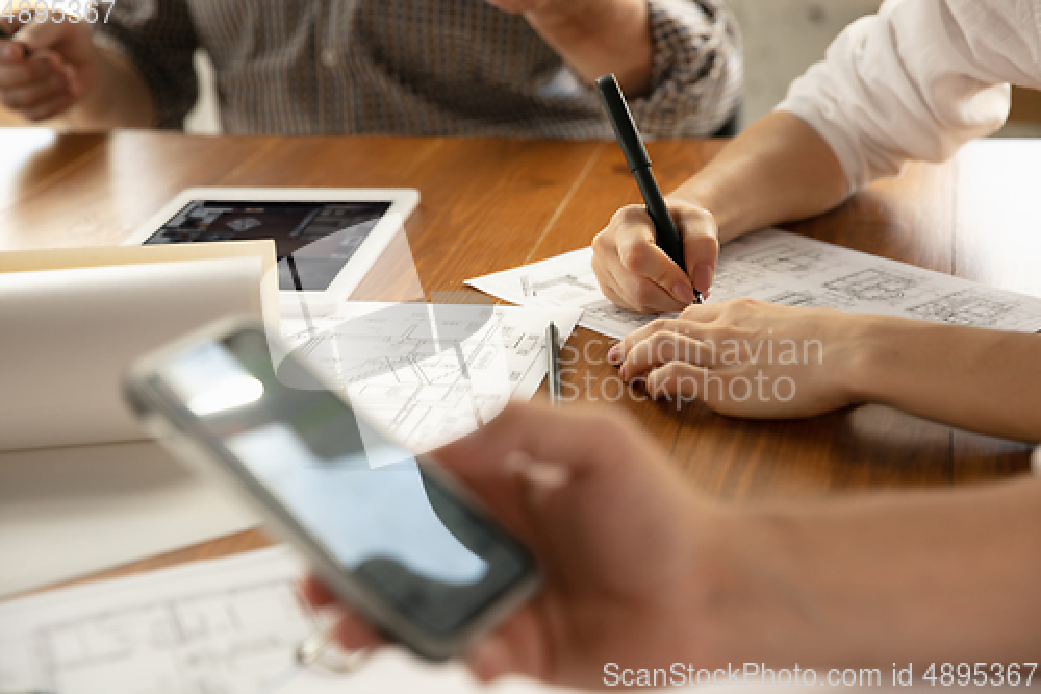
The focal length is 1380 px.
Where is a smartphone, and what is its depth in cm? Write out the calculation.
Location: (334, 486)
Edge pixels: (163, 349), (500, 620)
Span in the image = √((500 − 163)² + (620 − 349)²) = 432 px
Real span ≈ 14.8 cm
Distance = focal length × real span / span in the image = 1380 × 14.8 / 432 = 47.3 cm
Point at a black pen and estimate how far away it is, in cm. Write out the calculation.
Location: (642, 171)
Edge pixels: (602, 76), (696, 303)
Span in the image = √((696 − 602)² + (303 − 76)²) = 246 px
Real span ≈ 13.6 cm
Distance = focal length × real span / span in the image = 1380 × 13.6 / 246 = 76.3 cm
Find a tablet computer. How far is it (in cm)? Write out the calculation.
Location: (294, 228)
Edge pixels: (140, 228), (392, 236)
Span in the image = √((392 − 140)² + (236 − 228)²) = 252 px
Real span ≈ 16.0 cm
Distance = focal length × real span / span in the image = 1380 × 16.0 / 252 = 87.6 cm
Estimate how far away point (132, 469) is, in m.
0.60
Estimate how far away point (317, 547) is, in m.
0.46
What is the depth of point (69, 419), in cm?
62.1
